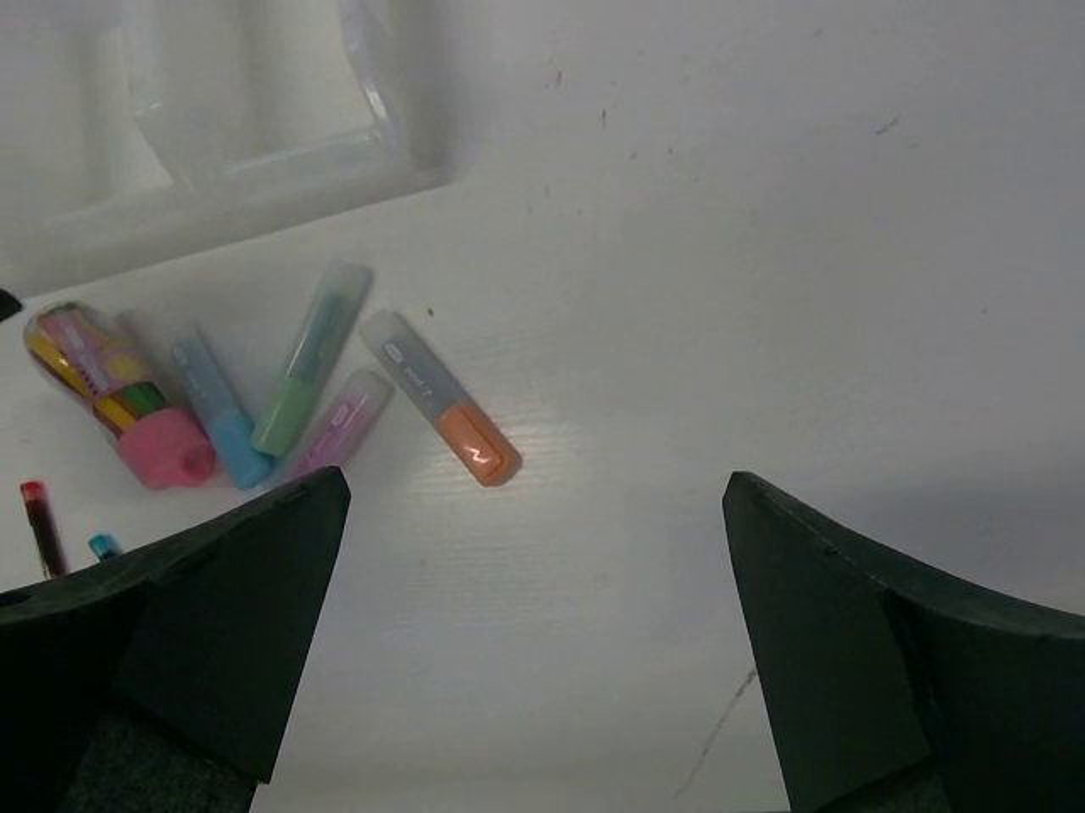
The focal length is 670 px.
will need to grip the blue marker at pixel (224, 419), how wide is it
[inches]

0.9 inches

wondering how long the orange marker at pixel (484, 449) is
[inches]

4.7 inches

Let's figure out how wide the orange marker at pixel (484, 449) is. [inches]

0.9 inches

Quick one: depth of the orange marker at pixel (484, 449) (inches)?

13.8 inches

